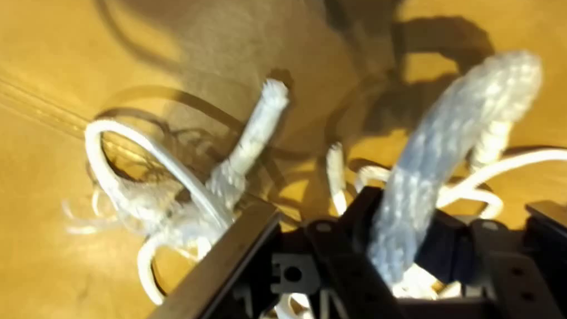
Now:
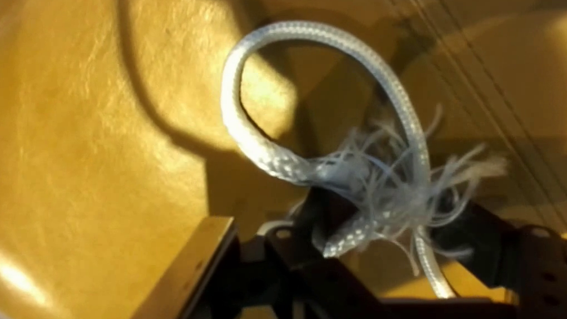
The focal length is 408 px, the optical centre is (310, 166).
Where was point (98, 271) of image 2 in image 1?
out of view
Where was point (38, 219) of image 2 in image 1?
out of view
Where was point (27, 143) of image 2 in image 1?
out of view
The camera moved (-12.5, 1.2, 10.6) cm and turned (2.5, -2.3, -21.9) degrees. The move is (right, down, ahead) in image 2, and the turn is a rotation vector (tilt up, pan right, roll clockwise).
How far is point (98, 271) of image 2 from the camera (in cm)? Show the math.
Same point in image 1: out of view, so can't triangulate
Depth ≈ 18.1 cm
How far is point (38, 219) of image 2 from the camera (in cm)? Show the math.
Same point in image 1: out of view, so can't triangulate
Depth ≈ 17.3 cm
